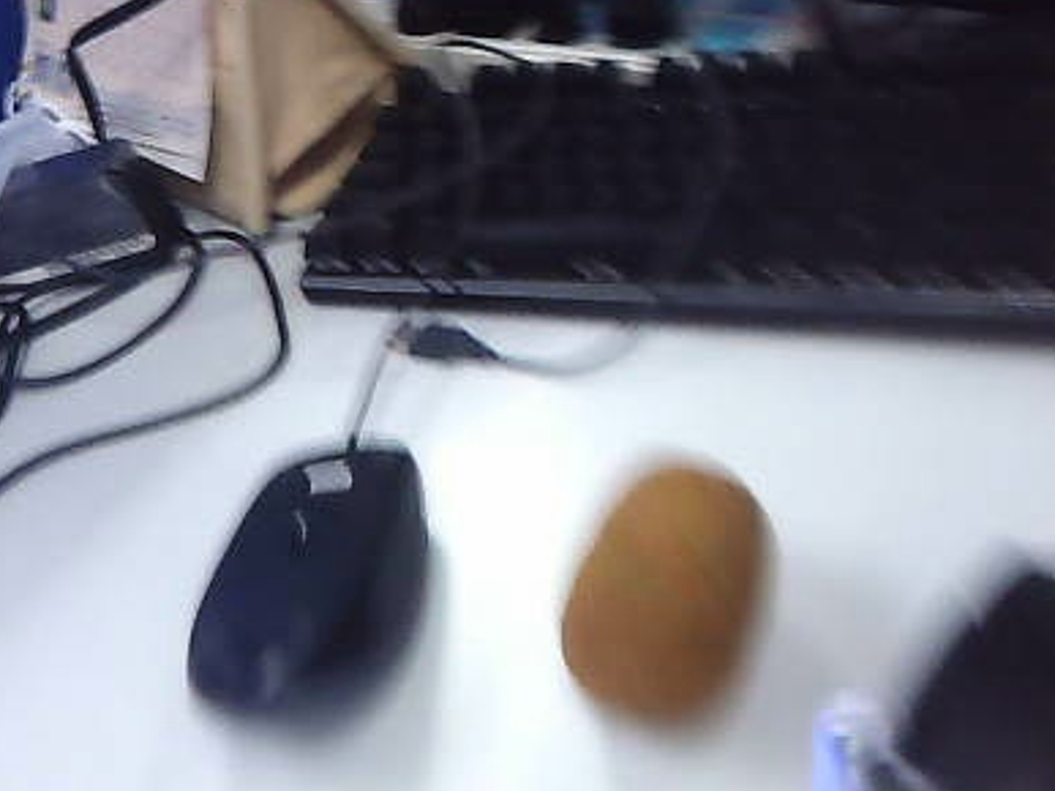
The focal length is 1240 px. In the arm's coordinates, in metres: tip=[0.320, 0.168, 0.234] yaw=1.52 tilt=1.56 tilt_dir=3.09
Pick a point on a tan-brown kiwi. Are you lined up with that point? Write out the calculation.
Tan-brown kiwi: at (669, 585)
Where the gripper would land, going straight down: below the image
Offset right in the image ≈ 0.020 m
Offset up in the image ≈ 0.159 m
Image right, in the arm's axes = (cos(yaw), sin(yaw)) = (cos(1.52), sin(1.52)) = (0.051, 0.999)
Image up, in the arm's axes = (-sin(yaw), cos(yaw)) = (-0.999, 0.051)
Move = offset right × image right + offset up × image up = 0.020 × (0.051, 0.999) + 0.159 × (-0.999, 0.051) = (-0.158, 0.028) m
Target = tip + move = (0.320, 0.168) + (-0.158, 0.028) = (0.162, 0.196) m
Distance to move = √((-0.158)² + 0.028²) = 0.160 m
Lined up (within 0.02 m)? 0.160 ≥ 0.02, so no
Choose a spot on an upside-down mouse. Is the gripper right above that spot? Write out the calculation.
Upside-down mouse: at (309, 574)
Where the gripper would land, going straight down: below the image
Offset right in the image ≈ -0.081 m
Offset up in the image ≈ 0.190 m
Image right, in the arm's axes = (cos(yaw), sin(yaw)) = (cos(1.52), sin(1.52)) = (0.051, 0.999)
Image up, in the arm's axes = (-sin(yaw), cos(yaw)) = (-0.999, 0.051)
Move = offset right × image right + offset up × image up = -0.081 × (0.051, 0.999) + 0.190 × (-0.999, 0.051) = (-0.194, -0.071) m
Target = tip + move = (0.320, 0.168) + (-0.194, -0.071) = (0.126, 0.097) m
Distance to move = √((-0.194)² + (-0.071)²) = 0.207 m
Lined up (within 0.02 m)? 0.207 ≥ 0.02, so no
